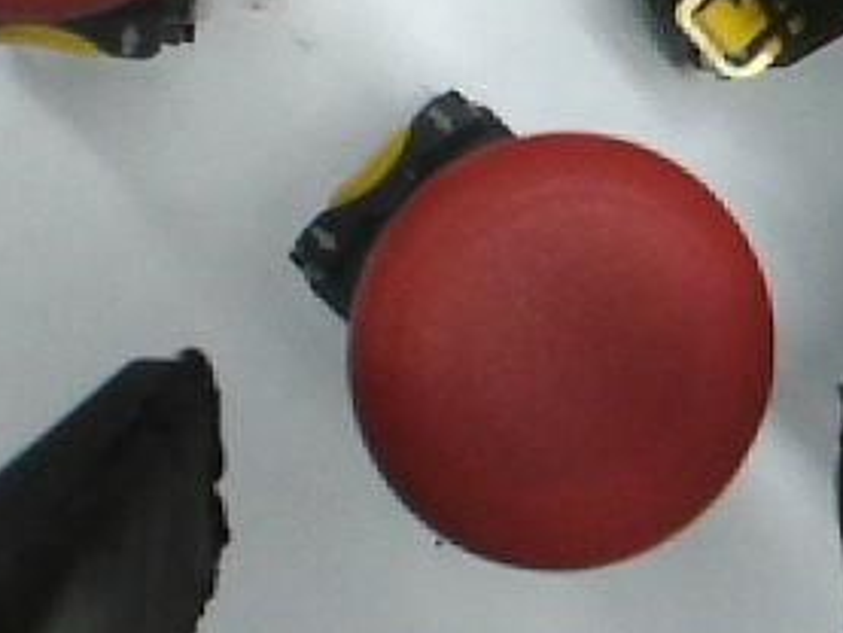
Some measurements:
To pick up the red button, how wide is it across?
Just about 0.037 m.
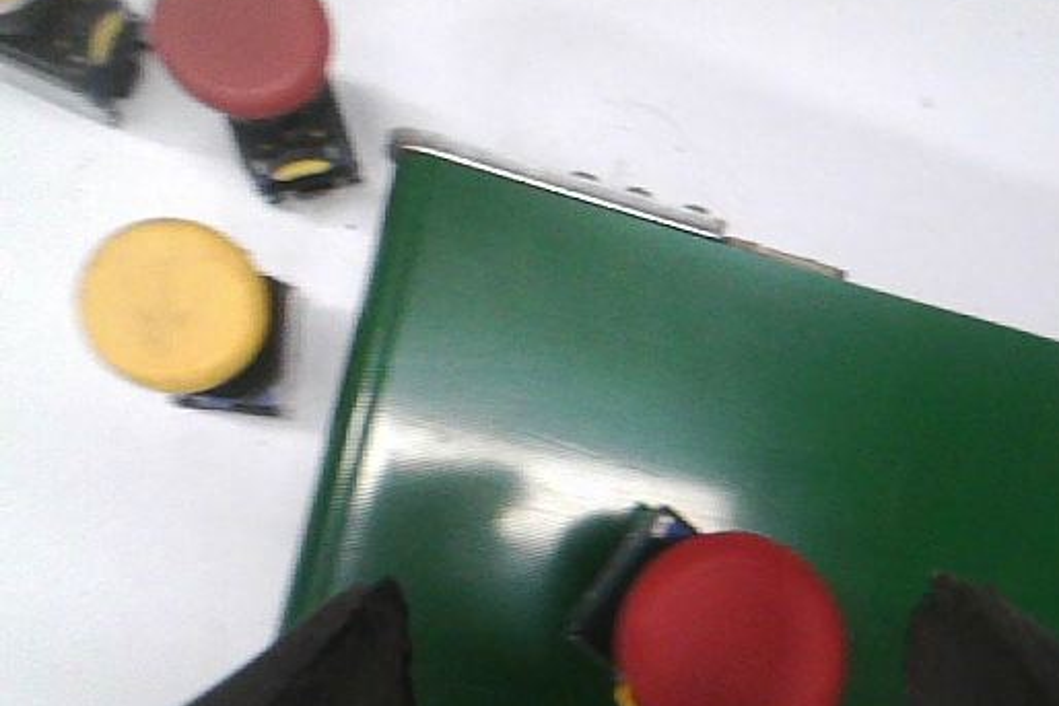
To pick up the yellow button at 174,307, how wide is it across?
Just about 0.039 m.
